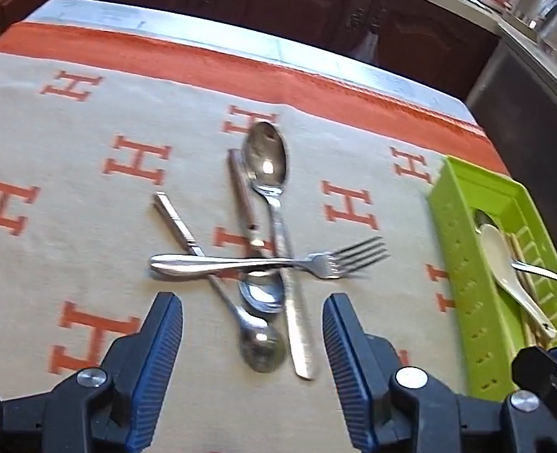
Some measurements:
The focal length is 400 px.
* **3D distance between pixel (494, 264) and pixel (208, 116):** 293 millimeters
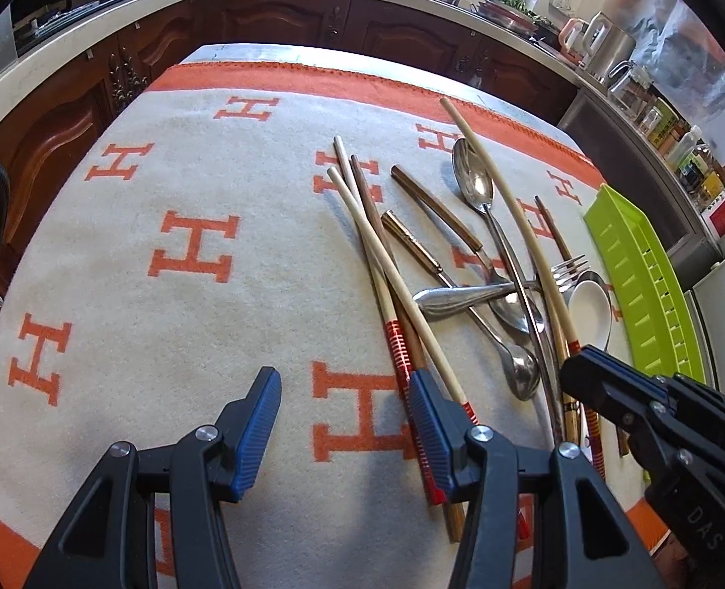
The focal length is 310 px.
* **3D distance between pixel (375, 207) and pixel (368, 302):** 63 millimeters
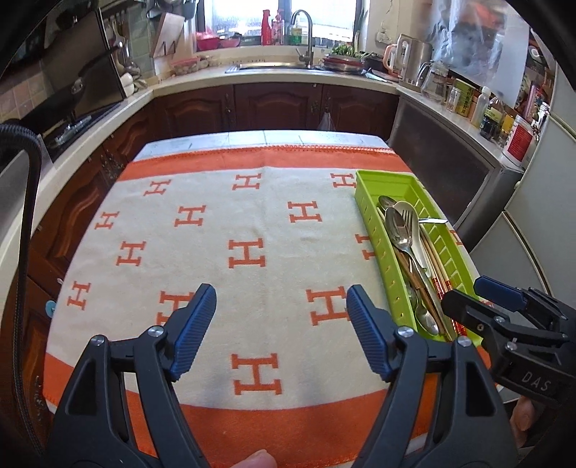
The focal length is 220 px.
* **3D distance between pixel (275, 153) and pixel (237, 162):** 84 millimeters
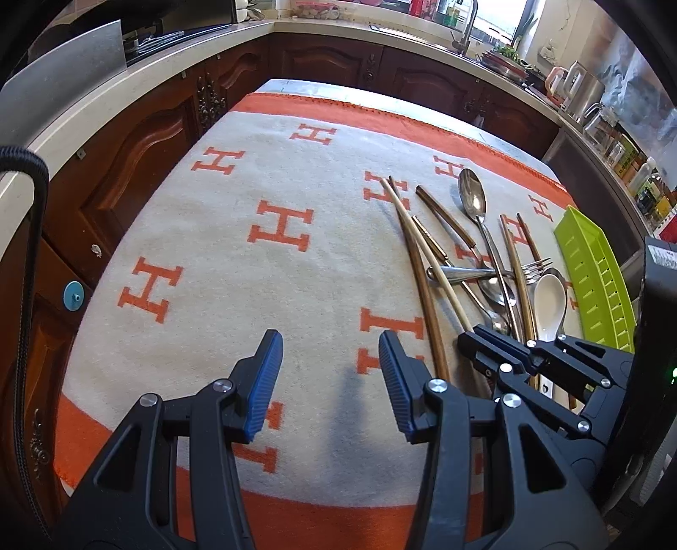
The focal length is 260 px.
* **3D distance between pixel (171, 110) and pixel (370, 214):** 374 millimeters
